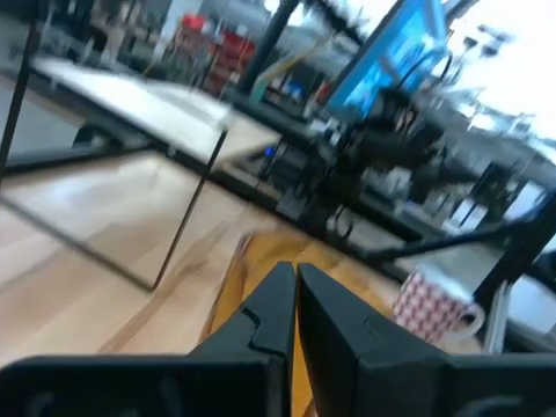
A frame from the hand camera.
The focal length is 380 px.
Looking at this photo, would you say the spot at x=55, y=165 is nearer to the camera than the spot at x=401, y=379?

no

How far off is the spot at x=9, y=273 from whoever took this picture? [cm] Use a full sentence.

The distance between the camera and the spot at x=9, y=273 comes out to 32 cm.

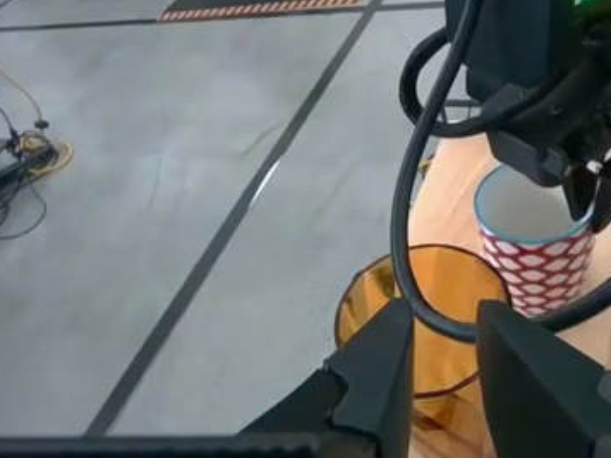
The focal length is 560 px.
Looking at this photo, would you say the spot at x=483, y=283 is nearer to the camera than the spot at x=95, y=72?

yes

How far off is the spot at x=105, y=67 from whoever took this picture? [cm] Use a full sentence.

The distance between the camera and the spot at x=105, y=67 comes out to 362 cm.

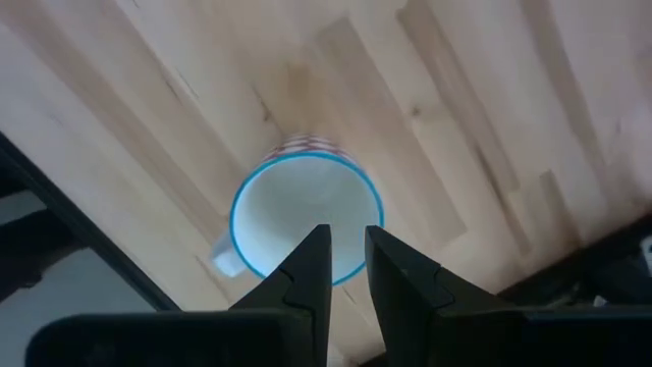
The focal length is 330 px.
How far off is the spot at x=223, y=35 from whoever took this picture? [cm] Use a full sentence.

The distance between the camera and the spot at x=223, y=35 comes out to 25 cm.

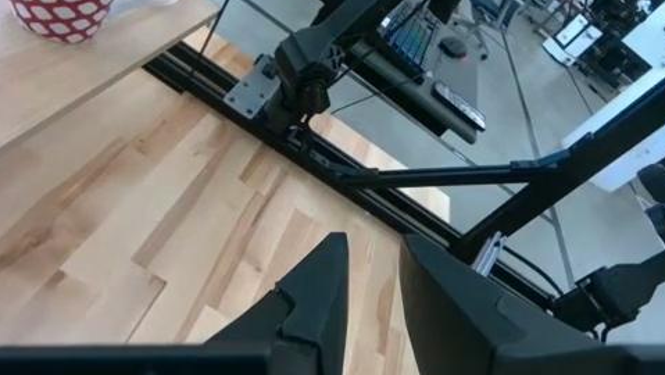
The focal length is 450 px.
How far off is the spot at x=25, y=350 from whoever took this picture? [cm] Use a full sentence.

The distance between the camera and the spot at x=25, y=350 comes out to 4 cm.

